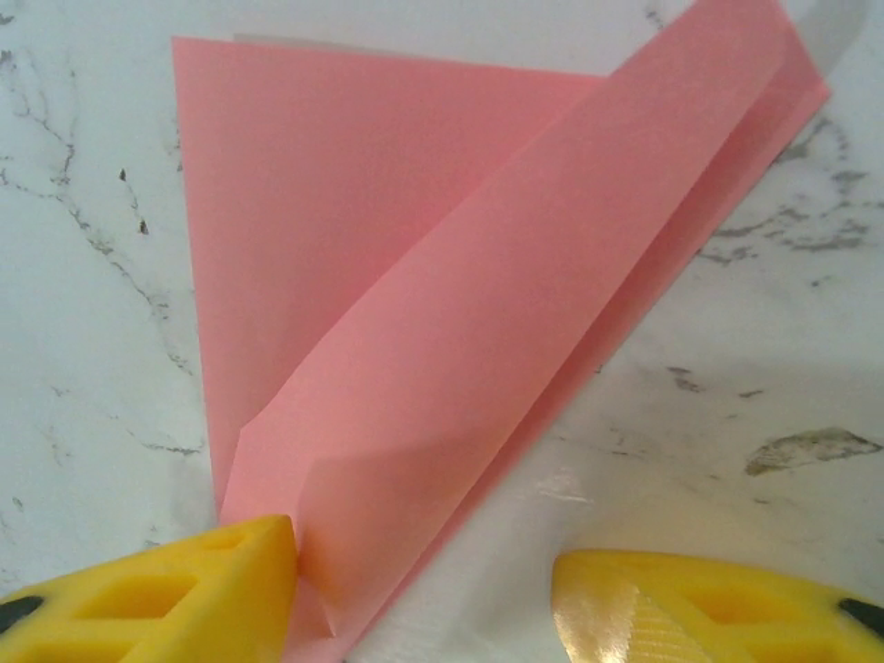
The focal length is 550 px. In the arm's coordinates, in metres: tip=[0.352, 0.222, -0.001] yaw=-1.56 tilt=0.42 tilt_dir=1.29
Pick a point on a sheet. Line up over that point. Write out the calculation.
Sheet: pixel (413, 303)
Where the gripper would land: (451, 536)
Offset right in the picture ~ -0.006 m
Offset up in the picture ~ 0.043 m
Picture right, in the arm's axes = (cos(yaw), sin(yaw)) = (cos(-1.56), sin(-1.56)) = (0.011, -1.000)
Picture up, in the arm's axes = (-sin(yaw), cos(yaw)) = (1.000, 0.011)
Move = offset right * picture right + offset up * picture up = -0.006 * (0.011, -1.000) + 0.043 * (1.000, 0.011) = (0.043, 0.006) m
Goal = tip + move = (0.352, 0.222) + (0.043, 0.006) = (0.395, 0.228) m
Distance to move = sqrt(0.043**2 + 0.006**2) = 0.043 m
Lined up to begin with (within 0.02 m)? 0.043 >= 0.02, so no
